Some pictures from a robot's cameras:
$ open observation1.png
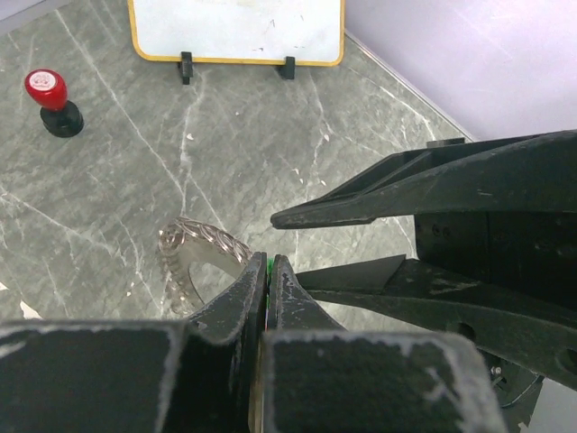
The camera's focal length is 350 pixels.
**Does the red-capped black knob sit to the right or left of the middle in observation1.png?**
Left

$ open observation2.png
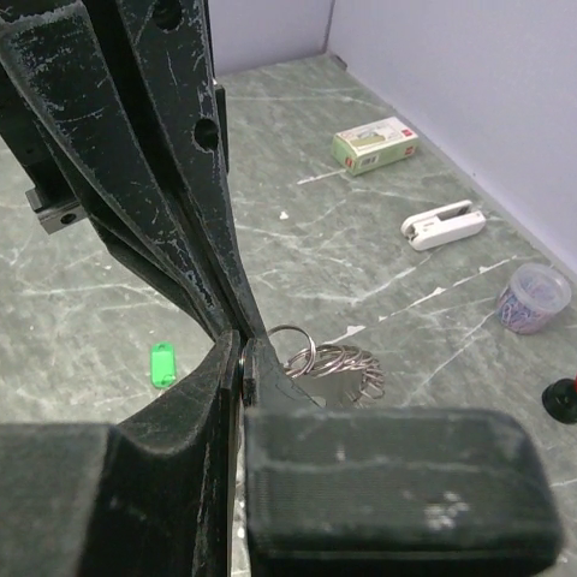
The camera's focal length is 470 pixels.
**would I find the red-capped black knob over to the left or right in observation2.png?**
Right

